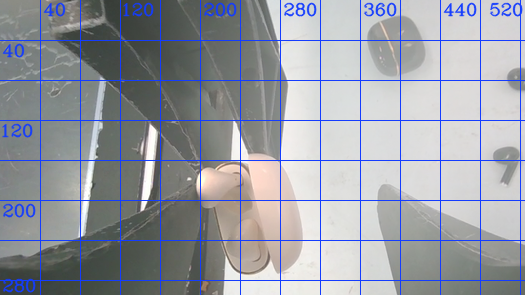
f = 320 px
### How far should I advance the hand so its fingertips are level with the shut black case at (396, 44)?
About 7 inches.

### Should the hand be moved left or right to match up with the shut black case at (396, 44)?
Right.

